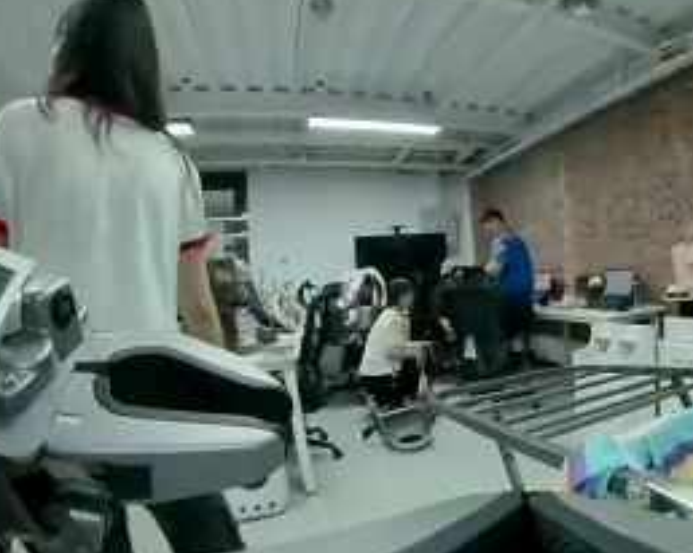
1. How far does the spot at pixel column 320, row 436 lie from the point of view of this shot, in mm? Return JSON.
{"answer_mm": 2862}
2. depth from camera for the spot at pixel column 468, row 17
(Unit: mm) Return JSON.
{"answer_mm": 2503}
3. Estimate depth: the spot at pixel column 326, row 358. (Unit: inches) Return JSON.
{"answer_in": 102.6}
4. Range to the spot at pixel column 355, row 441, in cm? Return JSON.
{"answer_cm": 278.9}
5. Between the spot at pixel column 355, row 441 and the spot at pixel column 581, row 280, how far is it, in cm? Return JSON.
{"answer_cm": 239.9}
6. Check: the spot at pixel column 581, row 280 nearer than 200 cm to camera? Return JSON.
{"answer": false}
